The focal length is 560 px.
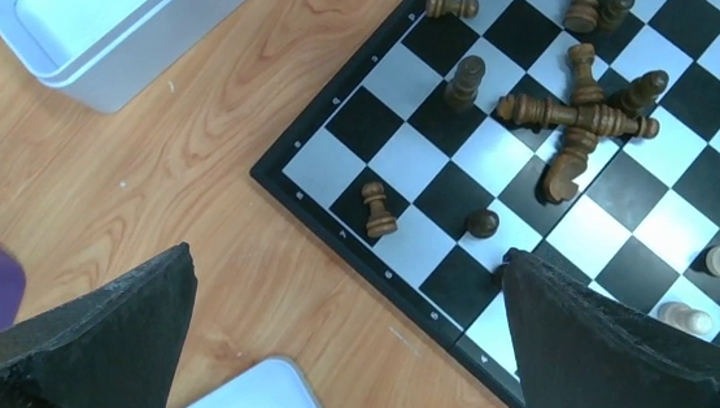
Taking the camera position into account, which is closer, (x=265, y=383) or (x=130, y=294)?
(x=130, y=294)

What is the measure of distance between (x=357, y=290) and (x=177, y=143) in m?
0.135

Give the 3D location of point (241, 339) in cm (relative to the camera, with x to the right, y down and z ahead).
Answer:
(-6.6, 7.5, 31.3)

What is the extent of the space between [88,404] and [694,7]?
340 millimetres

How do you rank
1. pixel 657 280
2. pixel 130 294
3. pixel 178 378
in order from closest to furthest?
pixel 130 294, pixel 657 280, pixel 178 378

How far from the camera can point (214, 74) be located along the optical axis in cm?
33.0

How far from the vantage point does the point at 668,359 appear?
0.264ft

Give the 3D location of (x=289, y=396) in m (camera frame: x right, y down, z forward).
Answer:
(-0.038, 0.104, 0.305)

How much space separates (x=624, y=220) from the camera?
11.51 inches

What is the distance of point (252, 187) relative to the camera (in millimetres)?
321

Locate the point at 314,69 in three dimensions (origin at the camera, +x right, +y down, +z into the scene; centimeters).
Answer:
(-2.7, -7.9, 32.7)

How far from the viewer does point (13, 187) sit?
12.94 inches

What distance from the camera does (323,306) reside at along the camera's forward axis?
0.313 meters

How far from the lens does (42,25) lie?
33.6 cm

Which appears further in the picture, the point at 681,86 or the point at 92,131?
the point at 92,131

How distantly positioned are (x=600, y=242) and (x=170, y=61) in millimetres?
261

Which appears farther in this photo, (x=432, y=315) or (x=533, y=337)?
(x=432, y=315)

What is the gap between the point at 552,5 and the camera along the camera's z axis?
0.306 metres

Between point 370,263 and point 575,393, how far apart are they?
19.8 centimetres

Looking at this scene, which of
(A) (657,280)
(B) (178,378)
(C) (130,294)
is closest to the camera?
(C) (130,294)

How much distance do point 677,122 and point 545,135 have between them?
0.229 feet

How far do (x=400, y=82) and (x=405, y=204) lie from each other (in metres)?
0.067

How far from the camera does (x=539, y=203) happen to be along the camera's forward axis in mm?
296
